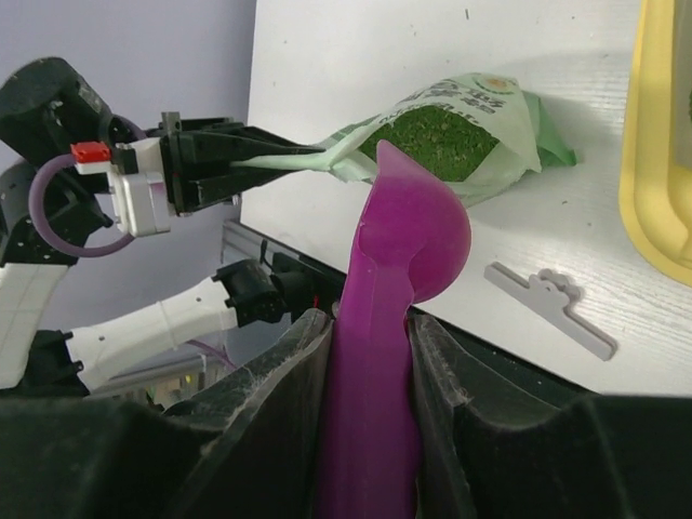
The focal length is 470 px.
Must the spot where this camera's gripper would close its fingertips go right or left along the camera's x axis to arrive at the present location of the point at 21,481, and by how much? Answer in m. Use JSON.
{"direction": "left", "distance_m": 0.029}

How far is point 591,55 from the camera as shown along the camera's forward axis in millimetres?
407

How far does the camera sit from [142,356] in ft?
1.976

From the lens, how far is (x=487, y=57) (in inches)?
19.21

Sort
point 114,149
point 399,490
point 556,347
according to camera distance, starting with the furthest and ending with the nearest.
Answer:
point 556,347
point 114,149
point 399,490

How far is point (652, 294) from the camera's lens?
15.21 inches

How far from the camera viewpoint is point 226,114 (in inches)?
35.00

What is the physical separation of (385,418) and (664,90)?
283 millimetres

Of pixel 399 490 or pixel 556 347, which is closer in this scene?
pixel 399 490

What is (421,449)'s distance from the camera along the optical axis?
3.73 inches

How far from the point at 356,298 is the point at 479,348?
1.387 feet

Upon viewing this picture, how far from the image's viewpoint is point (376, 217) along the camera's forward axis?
174 millimetres

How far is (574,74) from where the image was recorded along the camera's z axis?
419 mm

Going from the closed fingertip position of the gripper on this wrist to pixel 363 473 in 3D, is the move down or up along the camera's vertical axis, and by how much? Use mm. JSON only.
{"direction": "down", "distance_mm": 29}

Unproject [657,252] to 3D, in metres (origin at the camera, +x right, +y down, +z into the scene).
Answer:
(0.217, -0.005, 0.308)

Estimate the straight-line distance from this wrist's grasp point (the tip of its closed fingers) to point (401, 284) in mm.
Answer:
14

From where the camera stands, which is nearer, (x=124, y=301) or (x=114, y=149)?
(x=114, y=149)

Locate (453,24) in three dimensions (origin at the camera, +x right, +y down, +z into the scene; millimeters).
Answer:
(122, -266, 516)

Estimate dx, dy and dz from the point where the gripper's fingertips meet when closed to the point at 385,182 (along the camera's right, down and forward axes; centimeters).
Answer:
(0.8, -4.9, 3.9)

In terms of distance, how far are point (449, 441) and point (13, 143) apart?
406 millimetres

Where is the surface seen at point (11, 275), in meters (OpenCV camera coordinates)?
(-0.290, 0.014, 0.423)

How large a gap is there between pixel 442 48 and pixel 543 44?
0.411 ft

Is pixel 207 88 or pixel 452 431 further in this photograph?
pixel 207 88

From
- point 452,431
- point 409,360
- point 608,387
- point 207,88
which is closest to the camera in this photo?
point 452,431

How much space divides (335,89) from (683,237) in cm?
51.1

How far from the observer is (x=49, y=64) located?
0.358 m

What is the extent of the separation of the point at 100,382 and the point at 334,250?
0.348m
